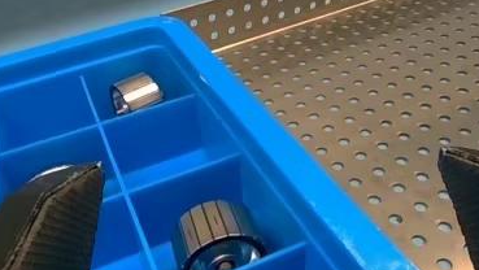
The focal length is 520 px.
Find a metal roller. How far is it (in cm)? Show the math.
Pixel: (217, 240)
Endpoints: (175, 253), (252, 223)
Size in the image = sqrt((252 - 175)^2 + (253 - 223)^2) = 83 px
Physical size ≈ 3.4 cm
Depth = focal length * physical size / size in the image = 520 * 3.4 / 83 = 21.3 cm
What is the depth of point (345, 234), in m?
0.165
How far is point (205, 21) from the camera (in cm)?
39.4
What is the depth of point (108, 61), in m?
0.289
